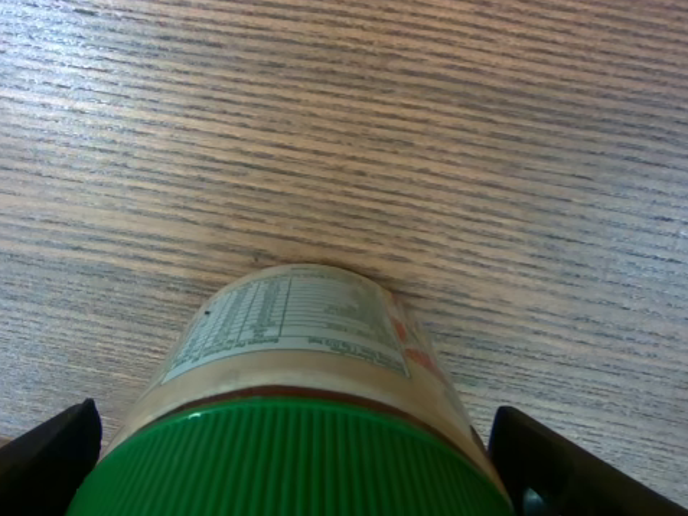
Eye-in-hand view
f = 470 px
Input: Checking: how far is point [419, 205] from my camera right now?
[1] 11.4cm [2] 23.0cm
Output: 1
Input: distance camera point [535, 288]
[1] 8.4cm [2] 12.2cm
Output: 2
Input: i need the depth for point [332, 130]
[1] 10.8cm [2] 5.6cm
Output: 1
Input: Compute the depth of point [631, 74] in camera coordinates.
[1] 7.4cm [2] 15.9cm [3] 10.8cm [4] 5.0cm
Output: 3
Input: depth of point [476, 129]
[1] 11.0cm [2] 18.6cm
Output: 1
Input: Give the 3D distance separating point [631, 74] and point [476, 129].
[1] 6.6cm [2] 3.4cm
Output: 2
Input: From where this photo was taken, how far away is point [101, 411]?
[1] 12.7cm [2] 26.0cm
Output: 1
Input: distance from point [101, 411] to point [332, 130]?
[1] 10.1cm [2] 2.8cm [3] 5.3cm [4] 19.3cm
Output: 1
